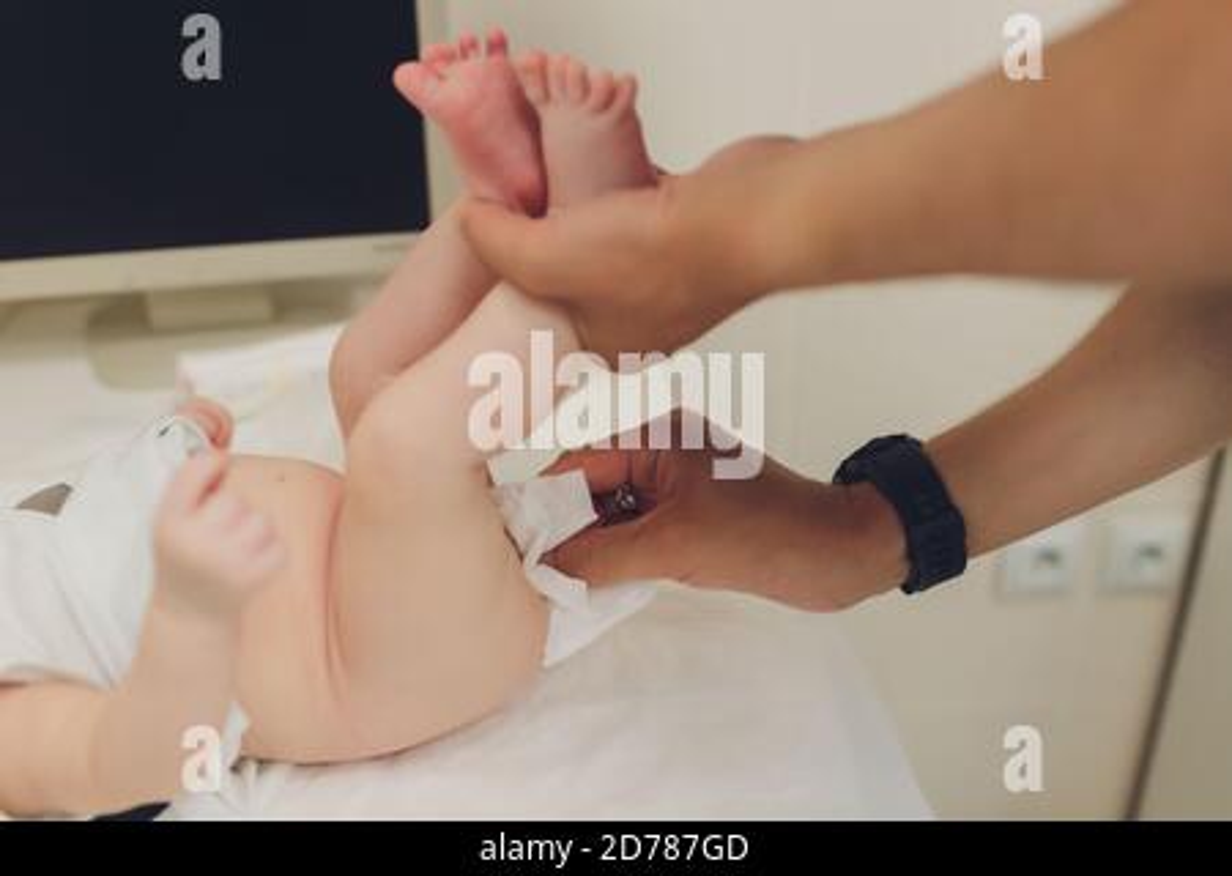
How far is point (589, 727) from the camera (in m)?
0.601
